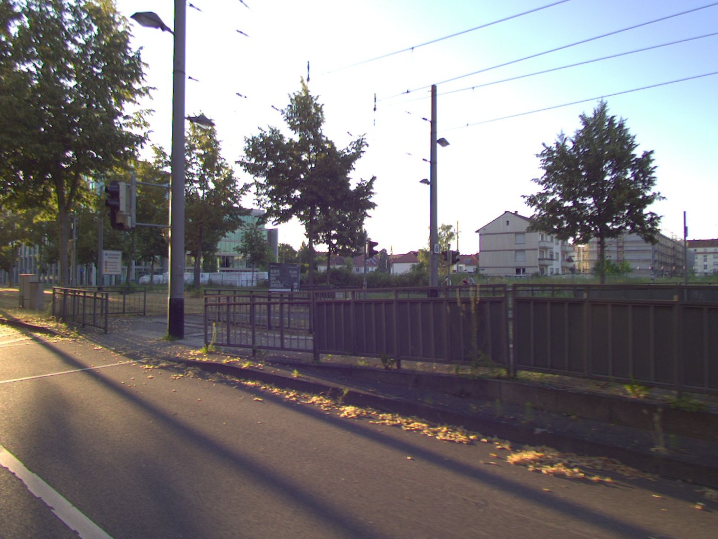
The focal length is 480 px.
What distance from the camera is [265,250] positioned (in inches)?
1773

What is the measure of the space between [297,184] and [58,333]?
12763mm

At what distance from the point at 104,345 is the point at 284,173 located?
48.0ft

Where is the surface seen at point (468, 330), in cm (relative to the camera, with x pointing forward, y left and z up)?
(533, -118, -64)

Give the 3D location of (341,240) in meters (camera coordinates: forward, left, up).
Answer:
(36.03, 1.35, 2.12)

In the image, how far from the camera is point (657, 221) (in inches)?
1020

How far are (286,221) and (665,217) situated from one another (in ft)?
63.9

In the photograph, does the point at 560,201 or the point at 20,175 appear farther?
the point at 560,201

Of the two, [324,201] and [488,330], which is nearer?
[488,330]

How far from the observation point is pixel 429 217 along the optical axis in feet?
62.4

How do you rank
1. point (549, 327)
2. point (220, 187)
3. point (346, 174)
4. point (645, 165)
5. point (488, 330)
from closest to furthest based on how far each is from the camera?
point (549, 327) → point (488, 330) → point (346, 174) → point (645, 165) → point (220, 187)

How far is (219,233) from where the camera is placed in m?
28.3

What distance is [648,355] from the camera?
14.1 feet

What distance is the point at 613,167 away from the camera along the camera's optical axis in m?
24.7

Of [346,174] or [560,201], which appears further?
[560,201]

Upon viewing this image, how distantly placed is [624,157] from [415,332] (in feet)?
76.3

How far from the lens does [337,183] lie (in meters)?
22.4

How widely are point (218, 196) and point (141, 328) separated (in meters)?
16.1

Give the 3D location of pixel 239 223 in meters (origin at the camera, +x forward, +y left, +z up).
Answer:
(30.14, 7.58, 2.81)

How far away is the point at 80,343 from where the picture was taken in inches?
411

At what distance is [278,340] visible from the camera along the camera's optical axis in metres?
10.3

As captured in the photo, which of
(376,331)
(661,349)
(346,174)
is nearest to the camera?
(661,349)

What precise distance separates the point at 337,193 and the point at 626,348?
1817 cm
